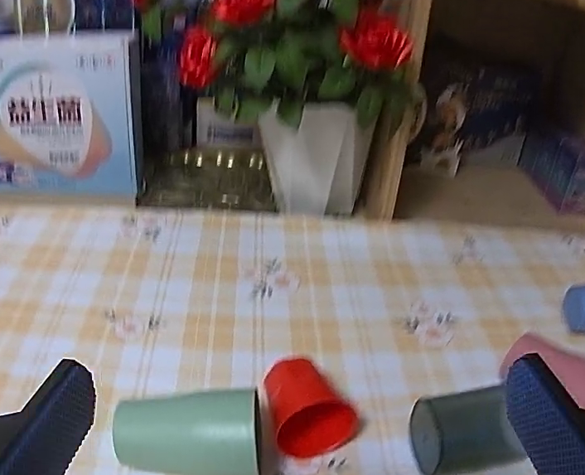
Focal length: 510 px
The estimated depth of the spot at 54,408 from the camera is 0.091 metres.
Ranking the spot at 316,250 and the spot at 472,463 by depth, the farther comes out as the spot at 316,250.
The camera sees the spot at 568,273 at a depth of 0.631 metres.
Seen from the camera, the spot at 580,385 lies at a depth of 0.382 metres.
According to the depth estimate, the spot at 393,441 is 0.406 metres from the camera.
